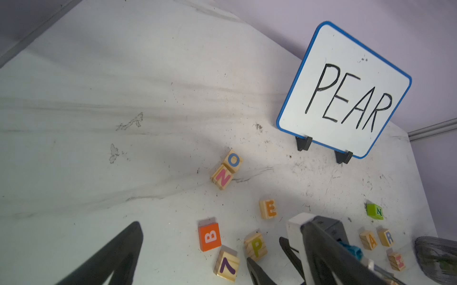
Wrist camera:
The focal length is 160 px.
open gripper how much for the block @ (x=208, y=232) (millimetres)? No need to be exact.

Approximately 31 millimetres.

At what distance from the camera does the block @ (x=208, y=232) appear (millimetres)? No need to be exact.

Approximately 239 millimetres.

